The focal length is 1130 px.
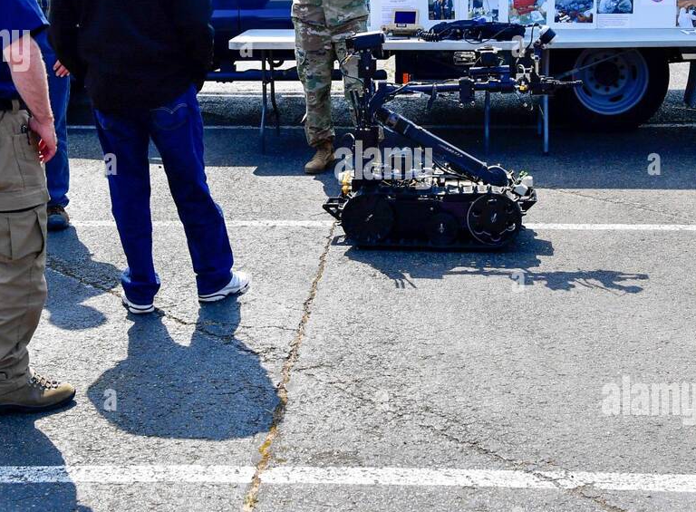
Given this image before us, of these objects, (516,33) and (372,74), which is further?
(516,33)

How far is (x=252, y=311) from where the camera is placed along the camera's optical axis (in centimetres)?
575

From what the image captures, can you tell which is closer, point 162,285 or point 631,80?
point 162,285

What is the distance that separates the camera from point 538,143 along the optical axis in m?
9.44

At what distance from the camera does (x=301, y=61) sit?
335 inches

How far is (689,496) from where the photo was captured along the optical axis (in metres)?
3.85

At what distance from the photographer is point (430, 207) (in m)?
6.59

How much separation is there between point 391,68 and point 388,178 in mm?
6649

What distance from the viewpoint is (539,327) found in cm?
545

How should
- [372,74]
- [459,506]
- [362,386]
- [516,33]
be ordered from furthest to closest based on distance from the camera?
[516,33], [372,74], [362,386], [459,506]

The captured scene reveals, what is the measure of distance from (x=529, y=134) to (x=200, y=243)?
4802 mm

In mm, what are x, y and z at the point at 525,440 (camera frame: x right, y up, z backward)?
(674, -702, -4296)

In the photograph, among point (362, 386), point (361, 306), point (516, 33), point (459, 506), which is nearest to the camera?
point (459, 506)

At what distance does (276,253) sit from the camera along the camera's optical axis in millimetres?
6663

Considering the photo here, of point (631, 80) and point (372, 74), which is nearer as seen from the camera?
point (372, 74)

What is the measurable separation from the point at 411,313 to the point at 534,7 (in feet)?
14.7

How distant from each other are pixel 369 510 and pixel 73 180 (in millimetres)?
5377

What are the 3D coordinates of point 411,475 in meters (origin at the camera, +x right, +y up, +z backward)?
(0.23, -0.78, -4.03)

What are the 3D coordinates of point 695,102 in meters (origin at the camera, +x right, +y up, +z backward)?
(3.38, 1.49, -10.79)

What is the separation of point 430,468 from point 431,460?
6 cm

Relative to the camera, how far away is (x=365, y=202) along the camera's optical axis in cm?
659

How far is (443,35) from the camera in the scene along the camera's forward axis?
345 inches

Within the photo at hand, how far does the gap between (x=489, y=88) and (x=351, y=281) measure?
1.68 metres
